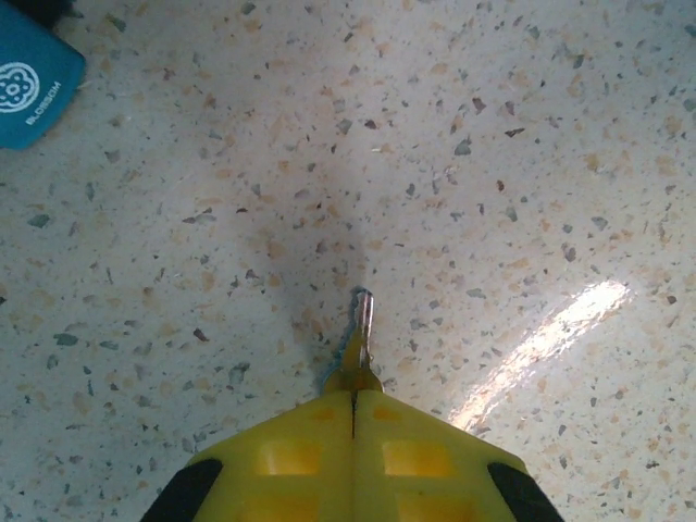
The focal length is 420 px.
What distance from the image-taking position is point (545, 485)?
10.2cm

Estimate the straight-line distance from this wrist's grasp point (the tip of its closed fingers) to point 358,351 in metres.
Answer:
0.014

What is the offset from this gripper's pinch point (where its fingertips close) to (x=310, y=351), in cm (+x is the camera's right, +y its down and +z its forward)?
(-1.0, -1.4, 0.3)

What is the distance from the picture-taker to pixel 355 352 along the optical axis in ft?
0.312

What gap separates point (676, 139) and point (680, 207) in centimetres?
1.5

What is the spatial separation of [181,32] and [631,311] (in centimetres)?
11.9

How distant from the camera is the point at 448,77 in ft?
0.302

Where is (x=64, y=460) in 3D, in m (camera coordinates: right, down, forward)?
(-0.065, 0.046, 0.095)

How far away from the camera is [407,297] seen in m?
0.096

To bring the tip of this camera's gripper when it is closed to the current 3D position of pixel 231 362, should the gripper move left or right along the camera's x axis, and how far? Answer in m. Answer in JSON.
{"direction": "left", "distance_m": 0.028}

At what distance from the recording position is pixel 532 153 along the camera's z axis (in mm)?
94

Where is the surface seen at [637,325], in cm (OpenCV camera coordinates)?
(6.9, 1.5, 9.9)

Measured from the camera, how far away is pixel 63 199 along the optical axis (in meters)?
0.090

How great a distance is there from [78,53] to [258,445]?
3.32 inches

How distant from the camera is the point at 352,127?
92mm

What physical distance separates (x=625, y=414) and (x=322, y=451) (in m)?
0.079

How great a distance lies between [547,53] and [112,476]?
137 mm

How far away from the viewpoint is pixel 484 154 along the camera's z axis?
0.094m

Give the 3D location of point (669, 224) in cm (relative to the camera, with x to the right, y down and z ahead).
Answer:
(7.5, -0.8, 9.7)

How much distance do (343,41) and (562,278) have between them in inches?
2.85

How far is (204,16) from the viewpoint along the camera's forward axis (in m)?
0.089
